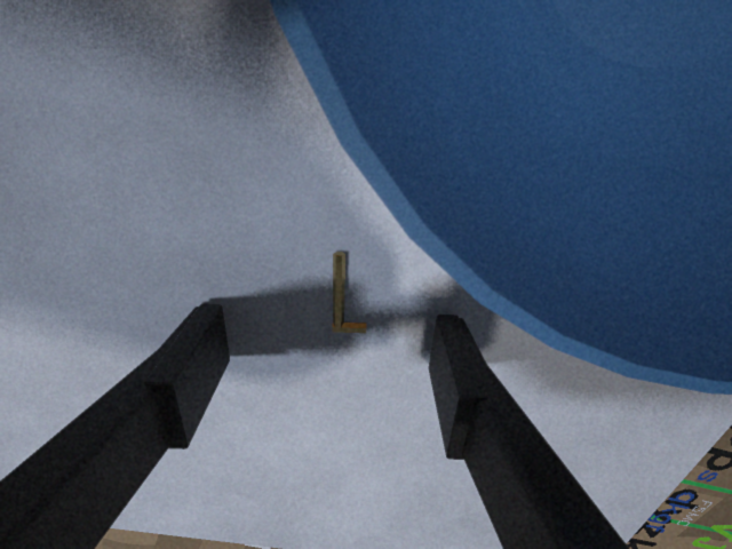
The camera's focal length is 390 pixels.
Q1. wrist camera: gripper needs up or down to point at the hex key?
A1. up

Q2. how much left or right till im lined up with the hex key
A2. 0.4 cm to the right

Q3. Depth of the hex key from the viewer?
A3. 13.7 cm

